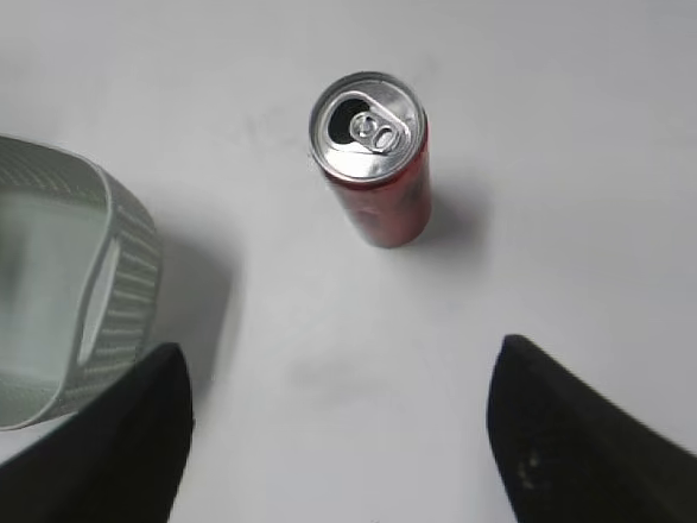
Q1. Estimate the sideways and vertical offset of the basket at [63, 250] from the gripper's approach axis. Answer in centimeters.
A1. The in-plane displacement from the gripper axis to the basket at [63, 250] amounts to 20.1 cm to the left and 9.8 cm down.

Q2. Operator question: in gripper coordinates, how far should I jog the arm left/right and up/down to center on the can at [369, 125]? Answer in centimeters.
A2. To line the gripper up with the can at [369, 125] in its own frame, it should move 1.6 cm to the right and 2.0 cm up.

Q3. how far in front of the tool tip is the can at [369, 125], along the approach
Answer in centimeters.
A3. About 17.0 cm.

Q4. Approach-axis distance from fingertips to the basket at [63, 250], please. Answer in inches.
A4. That'd be 12.1 in.

